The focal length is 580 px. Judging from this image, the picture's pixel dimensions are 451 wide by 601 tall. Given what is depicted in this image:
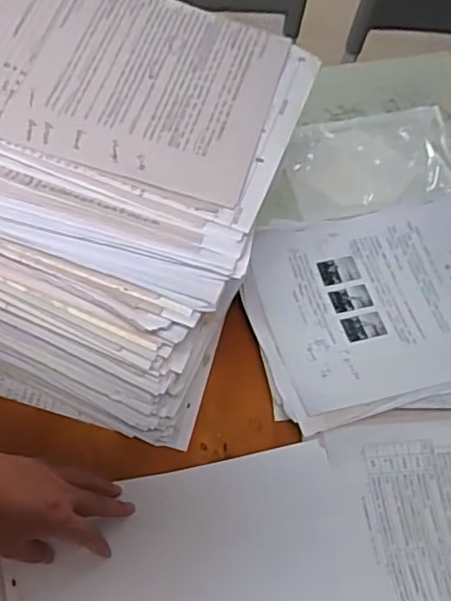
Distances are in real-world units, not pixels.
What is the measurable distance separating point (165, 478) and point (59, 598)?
0.146 metres

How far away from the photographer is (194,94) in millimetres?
526

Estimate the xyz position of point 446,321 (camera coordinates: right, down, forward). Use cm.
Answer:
(22.8, 3.5, 68.4)

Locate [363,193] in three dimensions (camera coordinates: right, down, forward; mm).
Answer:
(159, -114, 811)

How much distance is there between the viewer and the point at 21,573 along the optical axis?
44.9cm

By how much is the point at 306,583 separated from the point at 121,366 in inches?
10.22

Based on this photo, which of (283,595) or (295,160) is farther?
(295,160)

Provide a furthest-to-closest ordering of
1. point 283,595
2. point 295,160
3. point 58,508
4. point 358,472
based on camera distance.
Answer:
1. point 295,160
2. point 358,472
3. point 283,595
4. point 58,508

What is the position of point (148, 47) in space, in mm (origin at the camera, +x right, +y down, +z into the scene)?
(-71, -195, 539)

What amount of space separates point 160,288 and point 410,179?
19.99 inches

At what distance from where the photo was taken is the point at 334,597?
499 mm

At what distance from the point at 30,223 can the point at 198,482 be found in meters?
0.270

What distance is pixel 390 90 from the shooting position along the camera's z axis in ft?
2.880

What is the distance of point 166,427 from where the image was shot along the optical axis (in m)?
0.546

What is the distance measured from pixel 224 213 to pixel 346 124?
1.475ft

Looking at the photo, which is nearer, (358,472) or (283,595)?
(283,595)

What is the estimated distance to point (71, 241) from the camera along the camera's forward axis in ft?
1.411

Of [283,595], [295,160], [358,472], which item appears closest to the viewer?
[283,595]

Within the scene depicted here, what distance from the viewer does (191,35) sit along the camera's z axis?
0.561m

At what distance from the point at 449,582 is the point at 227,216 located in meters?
0.405

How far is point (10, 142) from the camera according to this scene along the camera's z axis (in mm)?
454

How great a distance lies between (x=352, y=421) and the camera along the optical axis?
601mm

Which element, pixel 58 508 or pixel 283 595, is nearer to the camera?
pixel 58 508
